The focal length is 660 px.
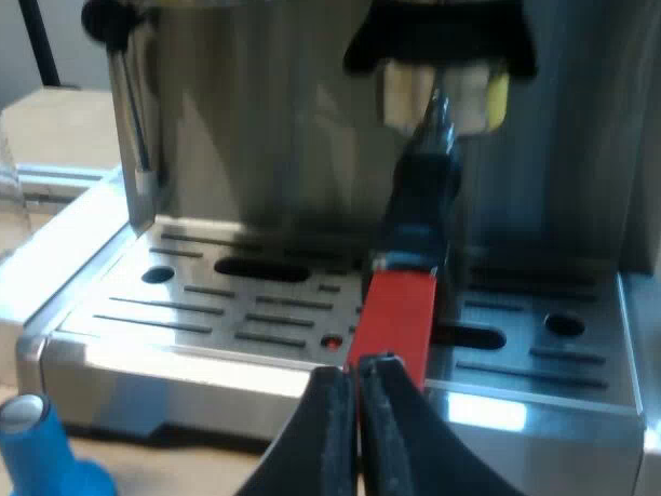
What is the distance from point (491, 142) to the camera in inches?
13.79

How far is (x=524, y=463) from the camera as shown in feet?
0.927

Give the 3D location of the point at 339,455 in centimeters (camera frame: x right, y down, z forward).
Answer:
(0.1, 2.6, 8.3)

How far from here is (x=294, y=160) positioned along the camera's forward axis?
0.384 metres

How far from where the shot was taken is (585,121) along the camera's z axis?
33.4 centimetres

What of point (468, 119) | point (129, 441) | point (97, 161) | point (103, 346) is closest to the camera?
point (468, 119)

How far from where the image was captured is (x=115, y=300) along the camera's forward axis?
358mm

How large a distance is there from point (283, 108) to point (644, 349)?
0.730ft

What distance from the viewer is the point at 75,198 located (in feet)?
1.799

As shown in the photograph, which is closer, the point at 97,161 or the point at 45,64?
the point at 97,161

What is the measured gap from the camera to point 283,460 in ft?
0.262

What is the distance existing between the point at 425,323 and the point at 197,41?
0.245 meters

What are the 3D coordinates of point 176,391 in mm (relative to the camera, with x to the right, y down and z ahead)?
(-73, 69, 317)

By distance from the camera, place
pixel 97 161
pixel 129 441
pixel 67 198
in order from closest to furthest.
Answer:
1. pixel 129 441
2. pixel 67 198
3. pixel 97 161

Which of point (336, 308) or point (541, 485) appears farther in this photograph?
point (336, 308)

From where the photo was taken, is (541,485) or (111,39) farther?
(111,39)

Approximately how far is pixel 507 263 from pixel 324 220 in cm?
11.0

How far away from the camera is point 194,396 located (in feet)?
1.033

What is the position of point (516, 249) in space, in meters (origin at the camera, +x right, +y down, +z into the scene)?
(0.107, 0.001, 0.379)

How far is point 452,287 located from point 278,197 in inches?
4.69

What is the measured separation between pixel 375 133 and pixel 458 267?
0.089m

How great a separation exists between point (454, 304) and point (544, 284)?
0.053 meters

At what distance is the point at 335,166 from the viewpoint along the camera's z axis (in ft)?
1.246
